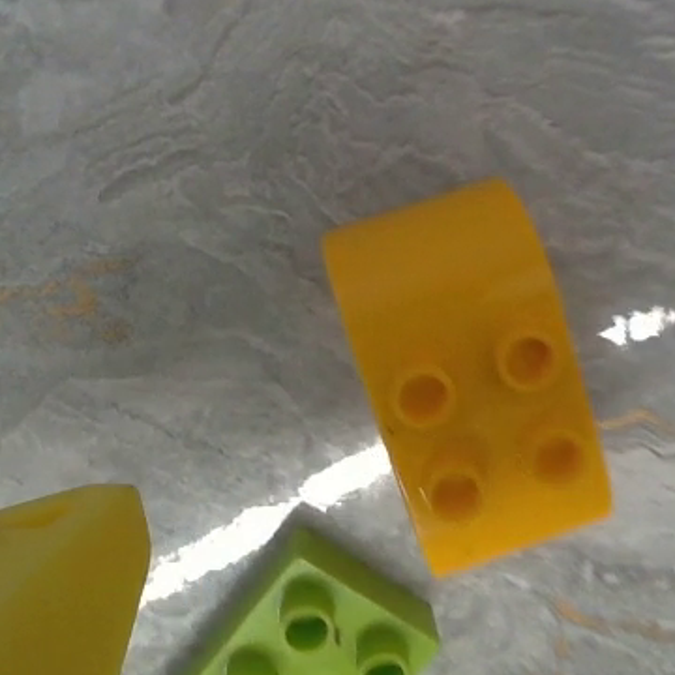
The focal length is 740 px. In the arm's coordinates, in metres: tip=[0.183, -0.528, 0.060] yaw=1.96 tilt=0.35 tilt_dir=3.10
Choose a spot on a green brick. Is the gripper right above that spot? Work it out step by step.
Green brick: at (323, 627)
Where the gripper would land: (403, 467)
Offset right in the image ≈ -0.012 m
Offset up in the image ≈ -0.032 m
Image right, in the arm's axes = (cos(yaw), sin(yaw)) = (cos(1.96), sin(1.96)) = (-0.379, 0.925)
Image up, in the arm's axes = (-sin(yaw), cos(yaw)) = (-0.925, -0.379)
Move = offset right · image right + offset up · image up = -0.012 · (-0.379, 0.925) + (-0.032) · (-0.925, -0.379) = (0.034, 0.001) m
Goal = tip + move = (0.183, -0.528) + (0.034, 0.001) = (0.217, -0.527) m
Distance to move = √(0.034² + 0.001²) = 0.034 m
Lined up (within 0.02 m)? 0.034 ≥ 0.02, so no
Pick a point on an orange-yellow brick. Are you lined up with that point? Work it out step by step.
Orange-yellow brick: at (445, 284)
Where the gripper would land: (403, 467)
Offset right in the image ≈ 0.006 m
Offset up in the image ≈ 0.028 m
Image right, in the arm's axes = (cos(yaw), sin(yaw)) = (cos(1.96), sin(1.96)) = (-0.379, 0.925)
Image up, in the arm's axes = (-sin(yaw), cos(yaw)) = (-0.925, -0.379)
Move = offset right · image right + offset up · image up = 0.006 · (-0.379, 0.925) + 0.028 · (-0.925, -0.379) = (-0.028, -0.005) m
Goal = tip + move = (0.183, -0.528) + (-0.028, -0.005) = (0.155, -0.533) m
Distance to move = √((-0.028)² + (-0.005)²) = 0.028 m
Lined up (within 0.02 m)? 0.028 ≥ 0.02, so no
